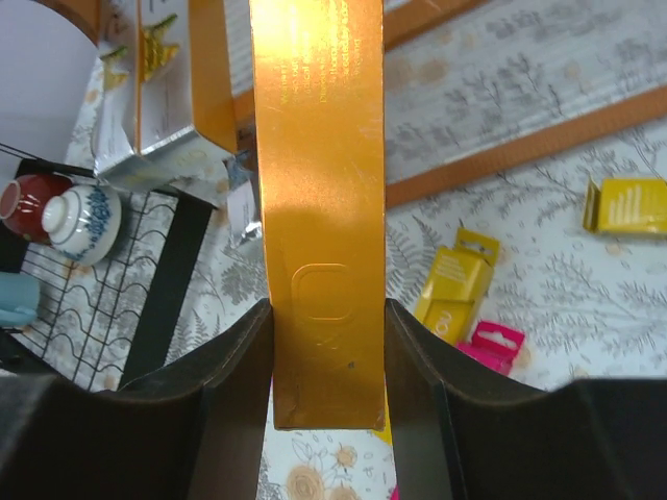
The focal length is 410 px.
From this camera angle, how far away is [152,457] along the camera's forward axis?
0.178ft

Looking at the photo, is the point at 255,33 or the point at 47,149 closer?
the point at 255,33

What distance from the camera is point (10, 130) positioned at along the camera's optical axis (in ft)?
2.23

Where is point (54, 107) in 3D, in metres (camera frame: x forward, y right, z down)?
(0.722, -0.498, -0.262)

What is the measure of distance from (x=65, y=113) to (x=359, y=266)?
2.707 ft

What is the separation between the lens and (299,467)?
0.39 metres

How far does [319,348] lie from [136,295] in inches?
17.98

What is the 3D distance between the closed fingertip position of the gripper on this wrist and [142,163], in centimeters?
19.9

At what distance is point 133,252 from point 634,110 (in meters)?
0.56

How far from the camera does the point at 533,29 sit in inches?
13.90

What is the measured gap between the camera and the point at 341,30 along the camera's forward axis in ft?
0.40

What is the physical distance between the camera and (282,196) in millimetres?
129

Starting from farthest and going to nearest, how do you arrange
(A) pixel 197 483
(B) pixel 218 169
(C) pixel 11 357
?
1. (C) pixel 11 357
2. (B) pixel 218 169
3. (A) pixel 197 483

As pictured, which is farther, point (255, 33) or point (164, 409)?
point (255, 33)

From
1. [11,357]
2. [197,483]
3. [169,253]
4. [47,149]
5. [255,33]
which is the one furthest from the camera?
[47,149]

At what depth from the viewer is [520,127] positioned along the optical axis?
344 mm

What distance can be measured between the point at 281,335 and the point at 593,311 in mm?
261

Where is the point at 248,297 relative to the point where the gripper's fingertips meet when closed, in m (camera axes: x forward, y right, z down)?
(0.303, -0.093, 0.028)

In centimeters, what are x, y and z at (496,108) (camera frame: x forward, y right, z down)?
(35.7, 14.3, -12.8)

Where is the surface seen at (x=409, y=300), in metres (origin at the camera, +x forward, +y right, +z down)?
(0.364, 0.067, 0.041)

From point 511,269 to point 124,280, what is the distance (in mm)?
469

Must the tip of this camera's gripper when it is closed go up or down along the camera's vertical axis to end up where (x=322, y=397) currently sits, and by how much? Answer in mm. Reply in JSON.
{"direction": "down", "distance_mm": 30}

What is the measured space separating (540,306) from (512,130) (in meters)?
0.15

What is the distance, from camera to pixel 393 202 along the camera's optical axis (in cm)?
36.5

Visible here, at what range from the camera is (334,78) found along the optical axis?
0.12 metres

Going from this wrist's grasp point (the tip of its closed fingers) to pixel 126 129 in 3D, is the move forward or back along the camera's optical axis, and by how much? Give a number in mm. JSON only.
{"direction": "forward", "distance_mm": 124}

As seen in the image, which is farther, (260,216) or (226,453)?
(260,216)
